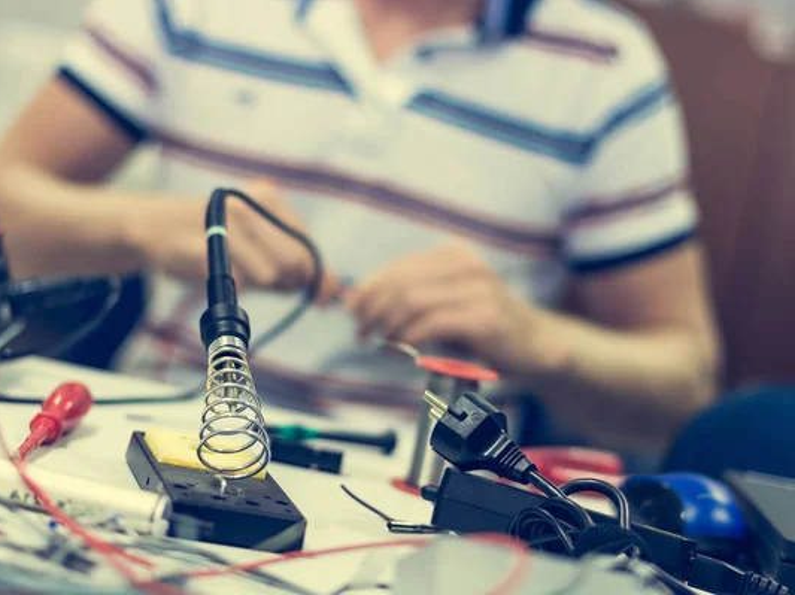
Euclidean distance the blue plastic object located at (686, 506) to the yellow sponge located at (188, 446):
35cm
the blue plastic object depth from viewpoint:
105cm
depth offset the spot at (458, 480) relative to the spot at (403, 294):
-42cm
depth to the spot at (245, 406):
91cm
